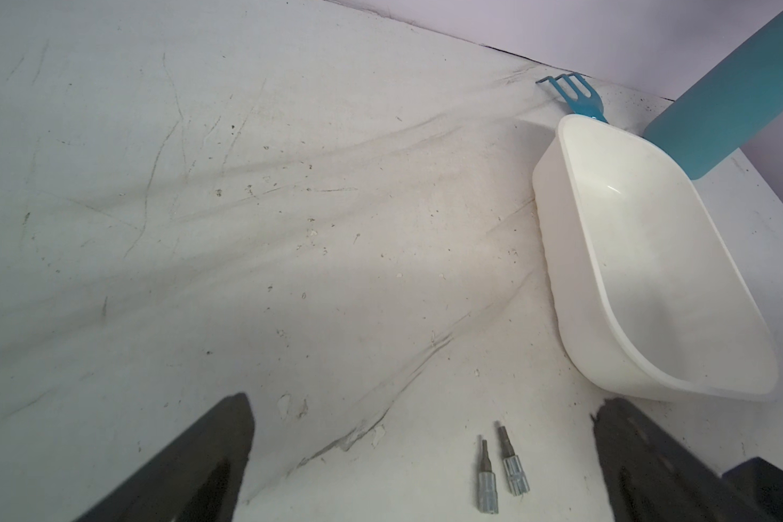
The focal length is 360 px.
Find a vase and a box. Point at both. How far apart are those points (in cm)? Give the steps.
Vase: pixel (745, 87), depth ≈ 41.5 cm
Box: pixel (563, 241), depth ≈ 29.5 cm
Difference across the image ≈ 30.1 cm
Depth difference = 41.5 − 29.5 = 12.0 cm
Total distance = √(difference across the image² + depth difference²) = √(30.1² + 12.0²) = 32.4 cm
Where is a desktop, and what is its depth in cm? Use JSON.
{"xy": [203, 176], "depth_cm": 25.7}
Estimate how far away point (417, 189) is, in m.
0.323
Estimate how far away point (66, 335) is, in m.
0.184
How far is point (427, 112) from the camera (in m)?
0.388
